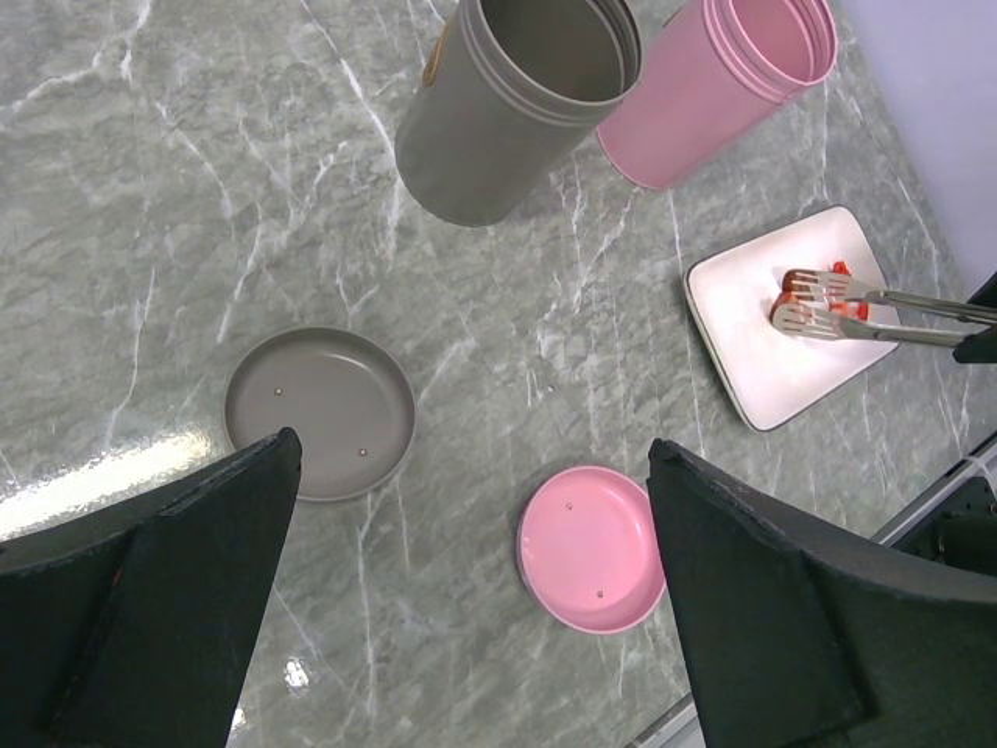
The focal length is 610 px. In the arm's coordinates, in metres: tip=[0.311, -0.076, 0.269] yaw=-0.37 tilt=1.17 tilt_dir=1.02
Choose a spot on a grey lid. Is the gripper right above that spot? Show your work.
Grey lid: pixel (323, 382)
Going straight down, the gripper lands at: (333, 497)
Gap right in the picture ≈ -0.007 m
Gap up in the picture ≈ 0.073 m
Picture right, in the arm's axes = (cos(yaw), sin(yaw)) = (cos(-0.37), sin(-0.37)) = (0.932, -0.362)
Picture up, in the arm's axes = (-sin(yaw), cos(yaw)) = (0.362, 0.932)
Move = gap right · picture right + gap up · picture up = -0.007 · (0.932, -0.362) + 0.073 · (0.362, 0.932) = (0.020, 0.071) m
Goal = tip + move = (0.311, -0.076) + (0.020, 0.071) = (0.331, -0.005) m
Length of the move = √(0.020² + 0.071²) = 0.074 m
Lined up (within 0.02 m)? 0.074 ≥ 0.02, so no
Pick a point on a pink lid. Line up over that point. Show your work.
Pink lid: pixel (589, 561)
Going straight down, the gripper lands at: (333, 497)
Gap right in the picture ≈ 0.187 m
Gap up in the picture ≈ -0.036 m
Picture right, in the arm's axes = (cos(yaw), sin(yaw)) = (cos(-0.37), sin(-0.37)) = (0.932, -0.362)
Picture up, in the arm's axes = (-sin(yaw), cos(yaw)) = (0.362, 0.932)
Move = gap right · picture right + gap up · picture up = 0.187 · (0.932, -0.362) + (-0.036) · (0.362, 0.932) = (0.161, -0.101) m
Goal = tip + move = (0.311, -0.076) + (0.161, -0.101) = (0.472, -0.177) m
Length of the move = √(0.161² + (-0.101)²) = 0.190 m
Lined up before moving (within 0.02 m)? 0.190 ≥ 0.02, so no
